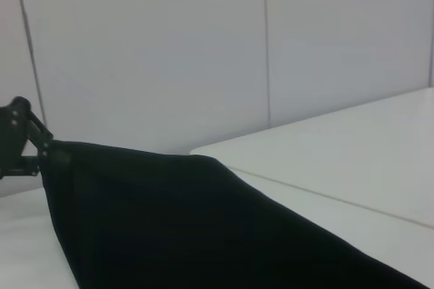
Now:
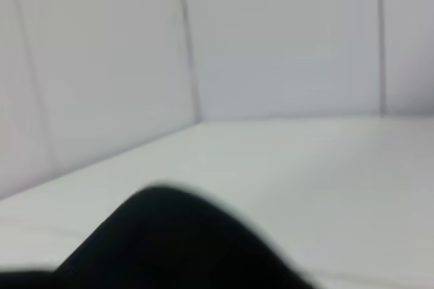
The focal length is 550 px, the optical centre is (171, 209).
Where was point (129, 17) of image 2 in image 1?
out of view
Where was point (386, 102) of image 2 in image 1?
out of view
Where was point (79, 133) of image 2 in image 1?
[294, 85]
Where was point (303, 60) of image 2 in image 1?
out of view
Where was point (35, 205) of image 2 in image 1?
[243, 154]
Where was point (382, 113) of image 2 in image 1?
out of view
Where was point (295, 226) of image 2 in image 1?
out of view
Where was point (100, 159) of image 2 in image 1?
[310, 115]
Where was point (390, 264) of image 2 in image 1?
out of view
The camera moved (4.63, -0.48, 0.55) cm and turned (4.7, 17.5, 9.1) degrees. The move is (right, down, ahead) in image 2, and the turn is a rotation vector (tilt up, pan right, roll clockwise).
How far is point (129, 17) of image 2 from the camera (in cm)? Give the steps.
Same point in image 1: out of view, so can't triangulate
Depth ~ 101.3 cm
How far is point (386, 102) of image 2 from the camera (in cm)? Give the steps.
Same point in image 1: out of view, so can't triangulate
Depth ~ 93.8 cm
